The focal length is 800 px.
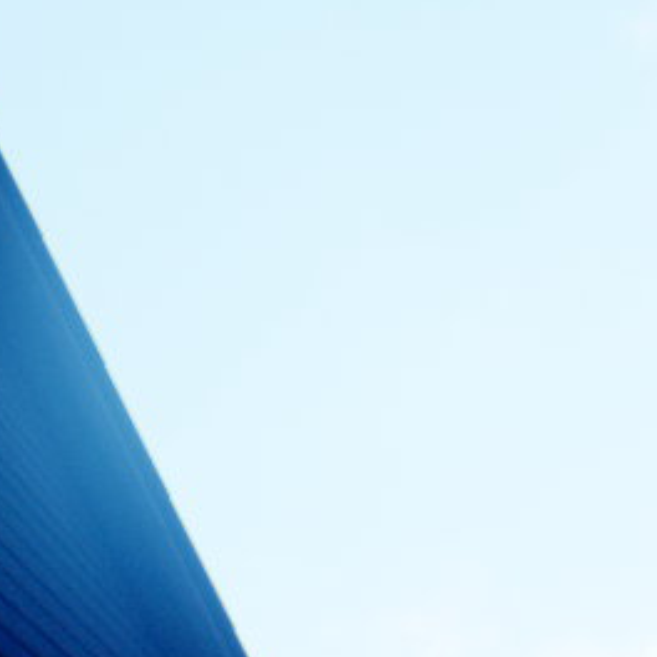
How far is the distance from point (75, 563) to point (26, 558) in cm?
72

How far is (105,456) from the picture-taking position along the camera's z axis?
5.48 metres

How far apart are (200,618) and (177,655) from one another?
1.32 ft

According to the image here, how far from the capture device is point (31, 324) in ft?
17.9

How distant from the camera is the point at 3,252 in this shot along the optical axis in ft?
17.9

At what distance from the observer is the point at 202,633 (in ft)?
17.5

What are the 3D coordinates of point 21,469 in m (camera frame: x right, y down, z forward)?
(-1.67, 0.79, 4.57)

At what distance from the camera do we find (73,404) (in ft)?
18.0

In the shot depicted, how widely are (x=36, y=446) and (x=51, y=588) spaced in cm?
113

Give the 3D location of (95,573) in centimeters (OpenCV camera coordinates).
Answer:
(-139, 150, 496)

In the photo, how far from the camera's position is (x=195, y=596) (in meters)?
5.32

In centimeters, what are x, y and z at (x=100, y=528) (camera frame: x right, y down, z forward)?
(-149, 135, 547)

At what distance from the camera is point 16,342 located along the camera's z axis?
17.9ft

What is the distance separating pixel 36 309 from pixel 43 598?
6.50ft

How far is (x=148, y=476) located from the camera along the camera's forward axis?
5508 millimetres

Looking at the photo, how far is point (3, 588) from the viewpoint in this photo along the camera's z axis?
3598 mm
